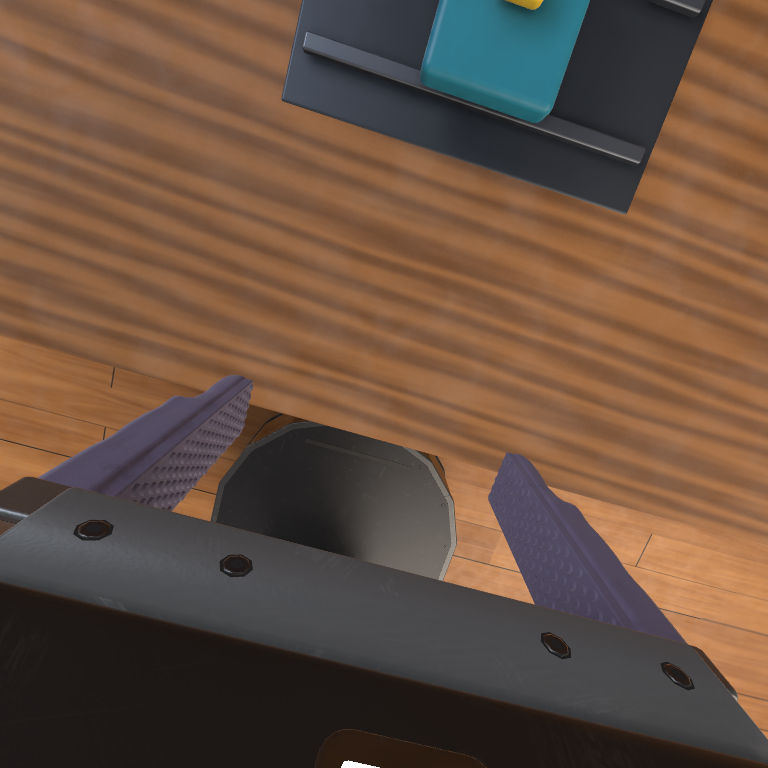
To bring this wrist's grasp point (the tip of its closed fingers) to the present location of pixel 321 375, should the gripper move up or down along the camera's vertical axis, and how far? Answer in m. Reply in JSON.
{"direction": "up", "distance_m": 0.032}

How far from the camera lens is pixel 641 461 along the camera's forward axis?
388 mm

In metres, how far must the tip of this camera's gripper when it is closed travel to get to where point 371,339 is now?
0.19

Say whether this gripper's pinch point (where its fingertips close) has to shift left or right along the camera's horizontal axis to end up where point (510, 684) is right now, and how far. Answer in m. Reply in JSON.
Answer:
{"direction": "right", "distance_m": 0.021}

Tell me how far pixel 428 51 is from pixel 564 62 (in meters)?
0.09

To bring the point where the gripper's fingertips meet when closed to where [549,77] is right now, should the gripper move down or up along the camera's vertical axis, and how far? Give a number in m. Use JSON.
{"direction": "up", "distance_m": 0.219}

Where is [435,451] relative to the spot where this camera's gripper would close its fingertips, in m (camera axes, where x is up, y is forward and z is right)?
(-0.036, 0.200, 0.050)

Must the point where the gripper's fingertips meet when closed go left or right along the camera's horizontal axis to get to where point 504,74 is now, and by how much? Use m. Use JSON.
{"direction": "right", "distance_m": 0.080}

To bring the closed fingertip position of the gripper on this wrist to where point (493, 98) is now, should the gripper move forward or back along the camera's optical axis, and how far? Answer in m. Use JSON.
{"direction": "forward", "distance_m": 0.096}

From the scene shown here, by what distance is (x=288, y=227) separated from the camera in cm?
33.8

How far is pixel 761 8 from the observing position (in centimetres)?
30.5

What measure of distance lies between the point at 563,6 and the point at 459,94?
0.07 metres

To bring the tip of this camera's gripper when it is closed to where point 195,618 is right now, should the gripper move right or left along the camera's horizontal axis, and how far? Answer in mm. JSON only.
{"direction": "left", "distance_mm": 19}

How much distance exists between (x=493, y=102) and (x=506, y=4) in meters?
0.05

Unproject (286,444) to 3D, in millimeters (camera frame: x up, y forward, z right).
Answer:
(-136, 967, -220)

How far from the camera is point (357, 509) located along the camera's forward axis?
100.7cm

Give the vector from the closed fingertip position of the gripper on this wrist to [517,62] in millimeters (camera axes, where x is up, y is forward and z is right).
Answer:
(227, 86, 88)

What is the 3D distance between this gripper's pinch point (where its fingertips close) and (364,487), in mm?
839

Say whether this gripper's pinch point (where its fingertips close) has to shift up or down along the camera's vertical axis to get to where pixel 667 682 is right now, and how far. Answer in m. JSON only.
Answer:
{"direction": "down", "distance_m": 0.021}

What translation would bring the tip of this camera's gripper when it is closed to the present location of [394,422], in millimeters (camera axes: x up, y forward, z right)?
(-9, 193, 13)
